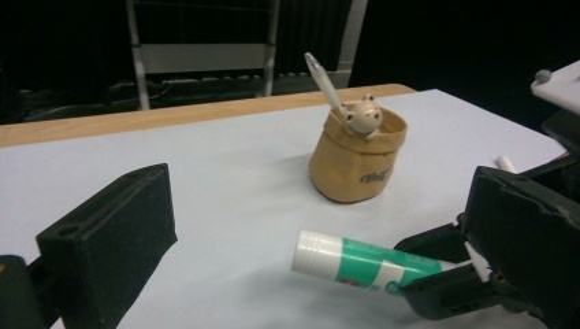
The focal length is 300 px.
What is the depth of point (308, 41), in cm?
241.3
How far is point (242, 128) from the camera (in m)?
0.397
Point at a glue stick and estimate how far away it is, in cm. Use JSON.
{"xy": [367, 266], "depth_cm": 16.1}
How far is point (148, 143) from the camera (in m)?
0.338
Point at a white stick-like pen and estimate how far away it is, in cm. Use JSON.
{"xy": [316, 70], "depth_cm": 26.9}
